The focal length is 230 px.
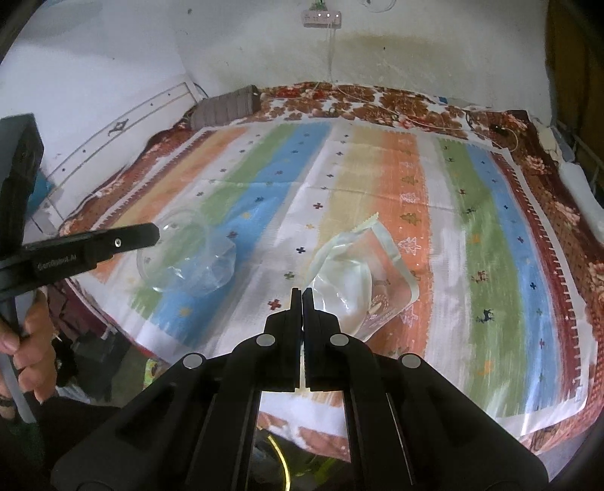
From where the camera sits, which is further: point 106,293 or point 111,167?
point 111,167

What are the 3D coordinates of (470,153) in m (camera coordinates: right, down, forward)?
(0.568, -0.286, 0.578)

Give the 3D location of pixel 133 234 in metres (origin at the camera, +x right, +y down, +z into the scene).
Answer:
(-0.124, -0.004, 0.140)

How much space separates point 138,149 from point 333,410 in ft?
4.36

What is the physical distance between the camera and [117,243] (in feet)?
0.41

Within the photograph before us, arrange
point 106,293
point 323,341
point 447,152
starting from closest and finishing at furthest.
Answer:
point 323,341 → point 106,293 → point 447,152

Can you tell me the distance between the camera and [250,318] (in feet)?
1.06

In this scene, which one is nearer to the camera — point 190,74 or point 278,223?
point 278,223

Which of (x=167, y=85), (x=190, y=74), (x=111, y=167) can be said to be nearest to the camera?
(x=111, y=167)

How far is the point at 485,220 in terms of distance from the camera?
38.2 centimetres

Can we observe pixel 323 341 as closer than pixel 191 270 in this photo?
Yes

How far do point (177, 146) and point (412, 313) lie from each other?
3.610 ft

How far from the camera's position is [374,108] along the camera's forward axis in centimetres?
82.0

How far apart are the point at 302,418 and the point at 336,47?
1.28 metres

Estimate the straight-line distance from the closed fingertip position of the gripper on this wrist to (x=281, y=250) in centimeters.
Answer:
28.6

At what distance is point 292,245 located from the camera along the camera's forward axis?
1.373ft

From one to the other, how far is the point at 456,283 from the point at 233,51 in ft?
4.80

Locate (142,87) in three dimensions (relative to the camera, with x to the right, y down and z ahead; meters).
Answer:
(-0.918, -0.887, 0.901)

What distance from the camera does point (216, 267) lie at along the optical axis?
40.5cm

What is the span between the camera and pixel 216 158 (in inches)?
28.71

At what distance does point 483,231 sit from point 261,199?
1.626 ft

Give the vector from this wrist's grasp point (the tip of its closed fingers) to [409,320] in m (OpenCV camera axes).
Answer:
(0.155, 0.079, 0.160)

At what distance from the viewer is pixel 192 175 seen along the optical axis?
676mm

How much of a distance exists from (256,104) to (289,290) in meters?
1.04

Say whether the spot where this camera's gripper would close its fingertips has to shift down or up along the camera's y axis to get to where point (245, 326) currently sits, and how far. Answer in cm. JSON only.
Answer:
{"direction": "down", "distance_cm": 9.0}

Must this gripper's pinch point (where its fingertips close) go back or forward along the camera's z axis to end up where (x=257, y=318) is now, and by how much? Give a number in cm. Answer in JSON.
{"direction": "forward", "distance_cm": 19.5}

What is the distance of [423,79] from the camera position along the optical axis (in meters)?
0.76
